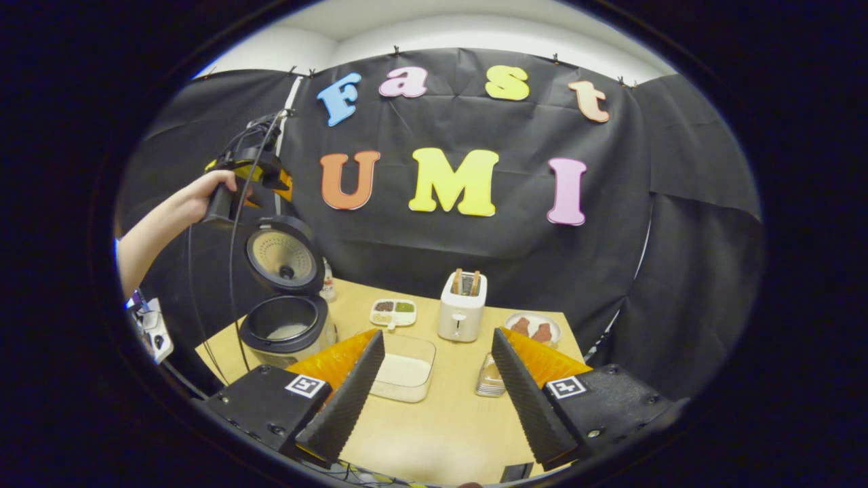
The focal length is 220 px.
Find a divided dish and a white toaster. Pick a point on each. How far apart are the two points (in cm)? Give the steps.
Divided dish: at (393, 312), depth ≈ 72.7 cm
White toaster: at (461, 305), depth ≈ 55.7 cm
Offset in the image plane ≈ 23.2 cm
Depth offset = 72.7 - 55.7 = 17.0 cm
Straight-line distance = √(offset in the image plane² + depth offset²) = √(23.2² + 17.0²) = 28.8 cm
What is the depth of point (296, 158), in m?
0.802
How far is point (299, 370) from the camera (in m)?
0.075
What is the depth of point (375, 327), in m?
0.641
